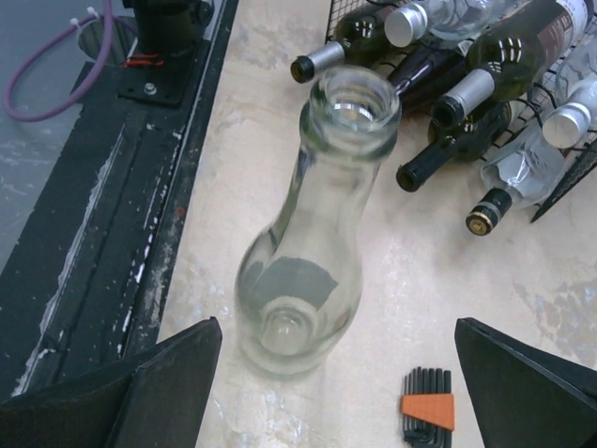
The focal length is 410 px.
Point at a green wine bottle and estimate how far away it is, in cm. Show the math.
Position in the image: (512, 54)
Edges: (485, 33), (534, 81)
Apparent size = √((534 − 485)² + (81 − 33)²) = 69 px
Real size ≈ 6.7 cm
Distance = focal length × real size / apparent size = 410 × 6.7 / 69 = 39.8 cm
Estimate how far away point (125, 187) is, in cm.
41.6
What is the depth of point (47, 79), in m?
0.46
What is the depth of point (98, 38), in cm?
50.0
